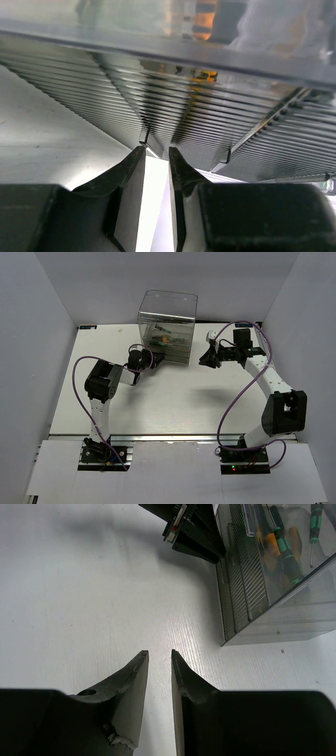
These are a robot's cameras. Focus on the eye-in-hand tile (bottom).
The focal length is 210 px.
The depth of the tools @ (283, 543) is 20.2 centimetres.
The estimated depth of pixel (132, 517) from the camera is 42.7 centimetres.
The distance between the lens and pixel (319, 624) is 27.5 centimetres.
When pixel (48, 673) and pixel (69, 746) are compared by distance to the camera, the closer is pixel (69, 746).
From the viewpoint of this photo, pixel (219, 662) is 34.2 centimetres away.
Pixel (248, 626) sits 26.0 centimetres from the camera.
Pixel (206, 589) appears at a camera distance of 38.0 centimetres.
